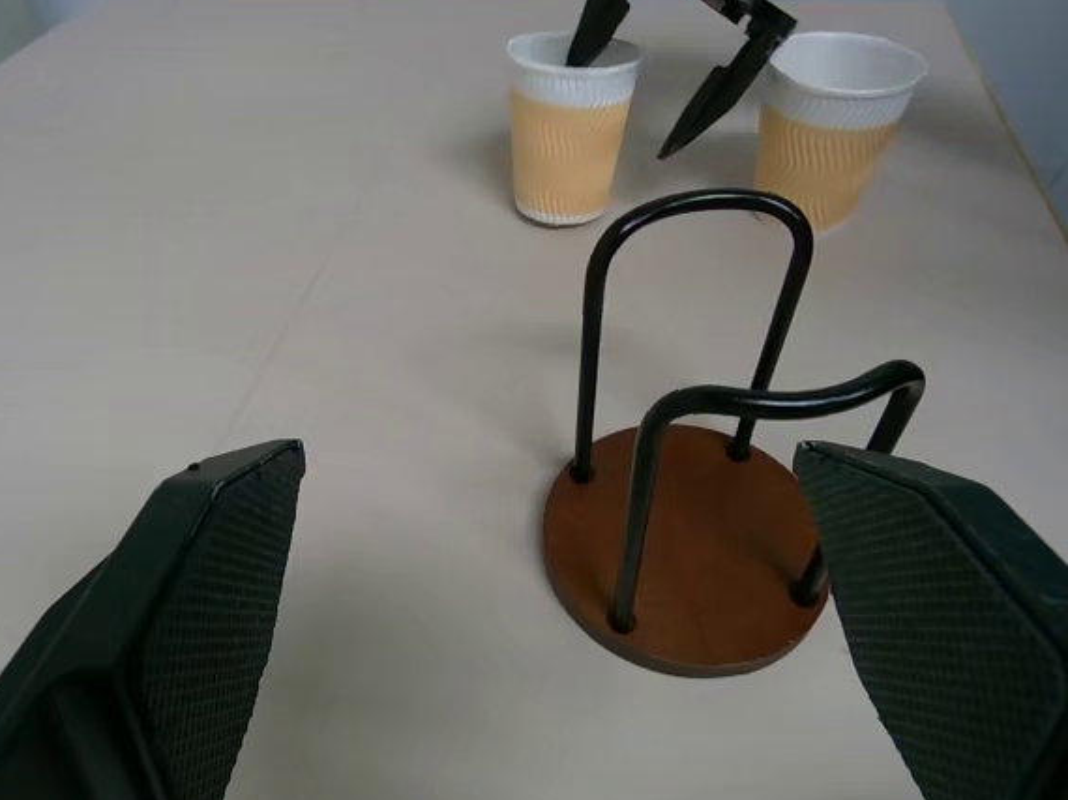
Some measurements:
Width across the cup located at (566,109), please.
roughly 5.8 cm
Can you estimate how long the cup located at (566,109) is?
roughly 8.2 cm
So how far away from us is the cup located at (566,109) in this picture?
roughly 36.2 cm
